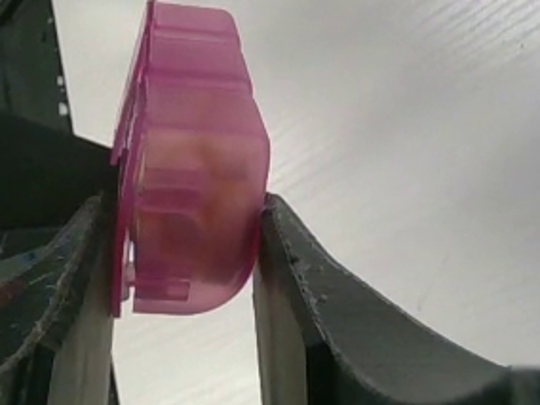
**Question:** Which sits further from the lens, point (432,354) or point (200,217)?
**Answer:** Point (200,217)

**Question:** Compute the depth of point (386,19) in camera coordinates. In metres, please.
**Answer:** Roughly 0.261 m

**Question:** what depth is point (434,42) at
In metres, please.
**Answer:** Roughly 0.247 m

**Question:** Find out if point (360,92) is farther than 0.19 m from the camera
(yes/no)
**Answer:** Yes

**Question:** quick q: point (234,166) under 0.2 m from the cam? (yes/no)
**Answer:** Yes

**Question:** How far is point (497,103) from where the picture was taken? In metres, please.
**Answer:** Roughly 0.230 m

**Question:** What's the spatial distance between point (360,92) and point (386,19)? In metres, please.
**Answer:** Roughly 0.027 m

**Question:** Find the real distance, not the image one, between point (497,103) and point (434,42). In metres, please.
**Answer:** Roughly 0.031 m

